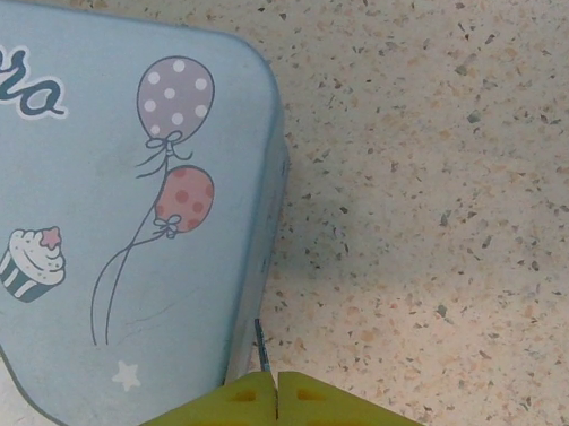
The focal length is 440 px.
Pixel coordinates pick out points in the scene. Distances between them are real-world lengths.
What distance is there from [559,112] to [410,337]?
0.093m

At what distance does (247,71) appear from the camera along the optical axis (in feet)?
0.306

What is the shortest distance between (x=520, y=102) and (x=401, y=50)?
0.045 meters

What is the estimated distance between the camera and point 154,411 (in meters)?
0.088

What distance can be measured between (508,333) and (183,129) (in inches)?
5.08

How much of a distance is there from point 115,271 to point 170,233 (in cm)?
1.4

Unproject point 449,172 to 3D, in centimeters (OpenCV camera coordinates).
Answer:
(5.7, -1.4, 15.6)

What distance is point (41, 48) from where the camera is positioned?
0.092 meters

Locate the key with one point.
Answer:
[260, 346]

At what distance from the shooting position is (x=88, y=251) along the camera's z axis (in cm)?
9.2

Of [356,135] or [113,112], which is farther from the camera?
[356,135]

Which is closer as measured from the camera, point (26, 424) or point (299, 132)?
point (26, 424)

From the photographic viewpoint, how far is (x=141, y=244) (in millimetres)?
92

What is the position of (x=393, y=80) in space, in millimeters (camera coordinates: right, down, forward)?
(38, -47, 159)

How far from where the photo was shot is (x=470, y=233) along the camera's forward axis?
0.155m

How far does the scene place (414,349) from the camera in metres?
0.154

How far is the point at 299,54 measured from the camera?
0.162 m
